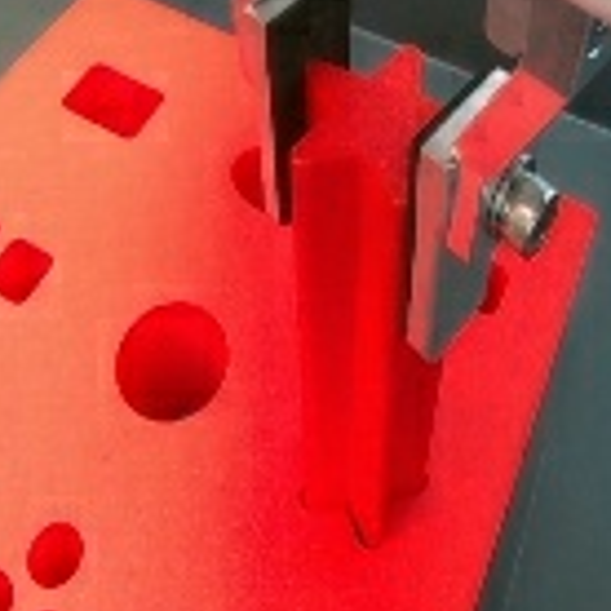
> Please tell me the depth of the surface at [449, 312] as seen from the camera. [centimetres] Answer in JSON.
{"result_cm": 12.6}
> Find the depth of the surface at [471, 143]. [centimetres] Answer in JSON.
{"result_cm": 10.7}
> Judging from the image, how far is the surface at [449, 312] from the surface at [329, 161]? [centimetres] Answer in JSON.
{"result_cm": 3.0}
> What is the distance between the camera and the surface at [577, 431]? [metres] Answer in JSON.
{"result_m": 0.265}
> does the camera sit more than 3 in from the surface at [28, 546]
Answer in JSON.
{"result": true}
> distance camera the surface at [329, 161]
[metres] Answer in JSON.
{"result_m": 0.124}
